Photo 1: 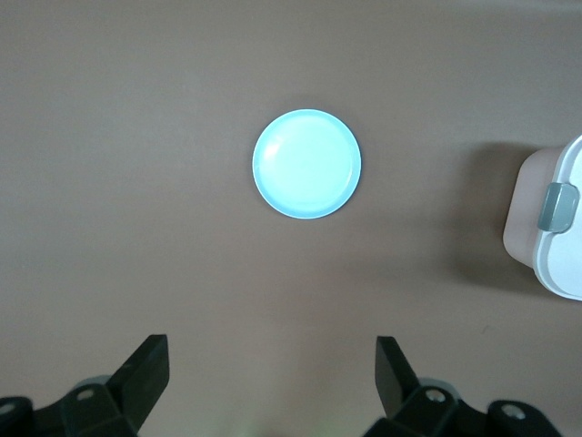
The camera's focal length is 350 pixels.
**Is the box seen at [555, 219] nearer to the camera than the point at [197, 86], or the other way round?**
box seen at [555, 219]

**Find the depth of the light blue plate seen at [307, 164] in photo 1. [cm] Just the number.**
61.0

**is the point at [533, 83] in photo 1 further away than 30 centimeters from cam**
Yep

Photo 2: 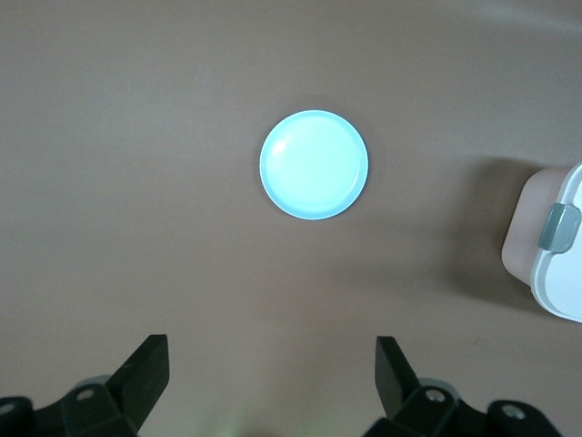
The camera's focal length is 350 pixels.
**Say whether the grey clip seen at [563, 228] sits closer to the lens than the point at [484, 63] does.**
Yep

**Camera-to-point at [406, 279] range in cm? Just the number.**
64.4

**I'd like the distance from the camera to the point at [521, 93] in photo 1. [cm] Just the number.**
58.5

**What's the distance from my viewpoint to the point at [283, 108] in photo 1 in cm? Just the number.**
60.6

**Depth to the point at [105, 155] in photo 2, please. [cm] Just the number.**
63.1

